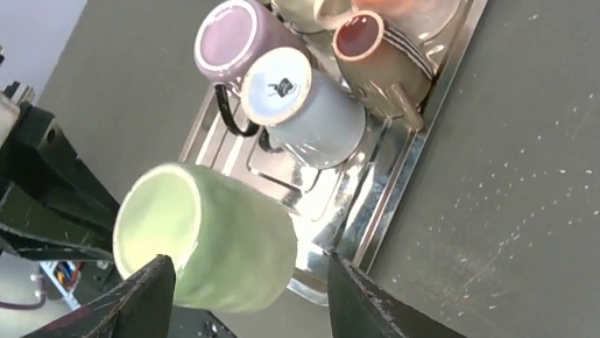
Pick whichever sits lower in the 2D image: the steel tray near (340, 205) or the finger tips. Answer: In the 2D image, the finger tips appear lower than the steel tray near (340, 205).
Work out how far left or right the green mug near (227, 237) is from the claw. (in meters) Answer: My estimate is 0.015 m left.
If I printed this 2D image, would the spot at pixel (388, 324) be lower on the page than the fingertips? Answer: Yes.
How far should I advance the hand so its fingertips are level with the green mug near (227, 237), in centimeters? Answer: Still 6.8 cm.
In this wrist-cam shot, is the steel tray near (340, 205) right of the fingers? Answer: Yes
